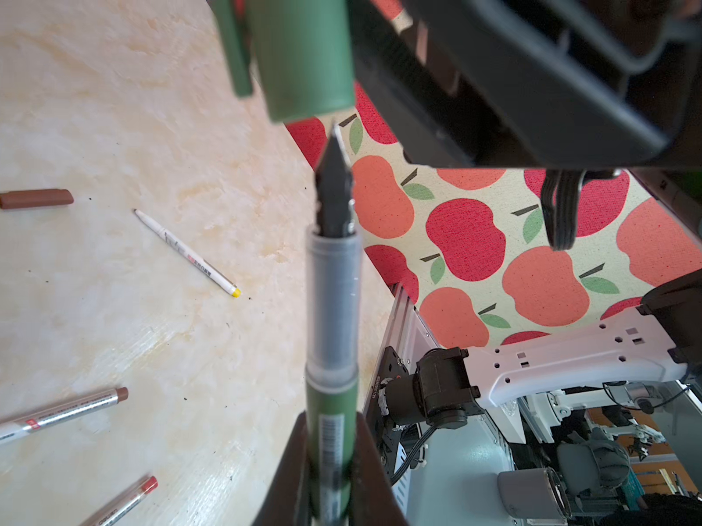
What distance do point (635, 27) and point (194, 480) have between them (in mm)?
322

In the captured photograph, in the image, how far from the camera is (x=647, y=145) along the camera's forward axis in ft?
0.190

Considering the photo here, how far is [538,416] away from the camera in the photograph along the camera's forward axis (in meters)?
1.182

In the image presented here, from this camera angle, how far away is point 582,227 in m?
0.596

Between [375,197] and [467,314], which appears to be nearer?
[375,197]

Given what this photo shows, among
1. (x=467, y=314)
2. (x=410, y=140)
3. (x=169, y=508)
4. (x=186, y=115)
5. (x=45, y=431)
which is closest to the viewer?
(x=410, y=140)

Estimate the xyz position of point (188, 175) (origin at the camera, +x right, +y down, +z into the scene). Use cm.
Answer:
(-20.1, -10.1, 34.7)

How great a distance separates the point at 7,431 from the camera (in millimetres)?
161

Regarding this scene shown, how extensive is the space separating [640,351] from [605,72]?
394 millimetres

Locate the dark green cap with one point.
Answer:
(301, 59)

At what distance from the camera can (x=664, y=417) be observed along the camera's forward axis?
74.0 cm

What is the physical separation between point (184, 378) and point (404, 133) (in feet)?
0.896

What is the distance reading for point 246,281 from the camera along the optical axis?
35.6cm

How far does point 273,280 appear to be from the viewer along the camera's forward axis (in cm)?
39.4

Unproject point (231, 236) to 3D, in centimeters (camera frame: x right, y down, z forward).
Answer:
(-15.5, -3.2, 36.4)

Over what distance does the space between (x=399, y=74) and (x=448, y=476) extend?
2.152 ft

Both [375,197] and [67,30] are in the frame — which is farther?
[375,197]

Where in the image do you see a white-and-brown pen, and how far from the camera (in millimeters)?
[18,425], 164 millimeters

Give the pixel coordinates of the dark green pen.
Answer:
(331, 319)

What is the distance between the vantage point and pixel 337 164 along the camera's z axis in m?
0.046
